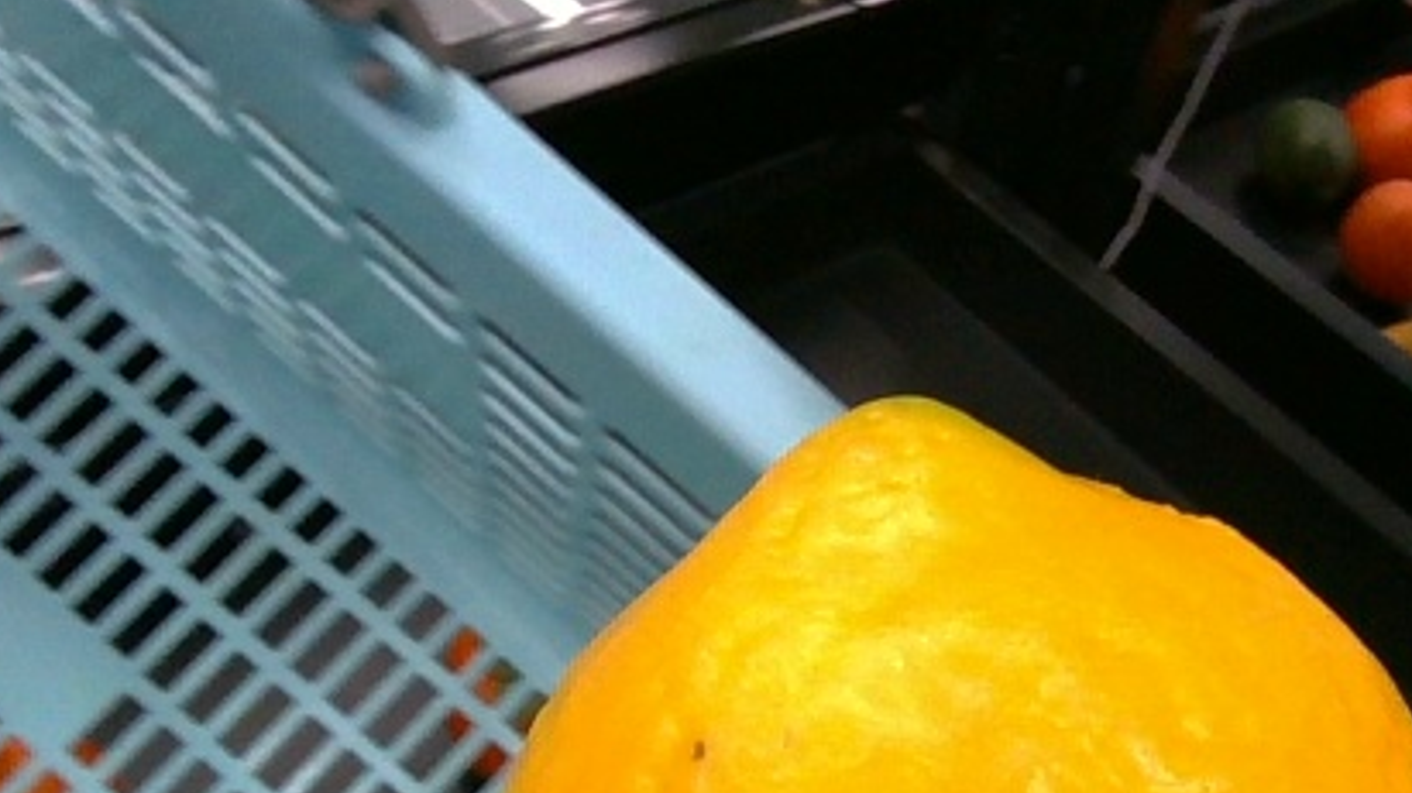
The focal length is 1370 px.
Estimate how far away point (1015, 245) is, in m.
0.78
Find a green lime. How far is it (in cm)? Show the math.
Pixel: (1303, 145)
Edges: (1308, 101), (1308, 207)
Size in the image = 207 − 101 = 106 px
Real size ≈ 7.3 cm
Depth = focal length × real size / size in the image = 1370 × 7.3 / 106 = 94.3 cm
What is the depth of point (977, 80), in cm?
79.4
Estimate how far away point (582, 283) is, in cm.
21.6
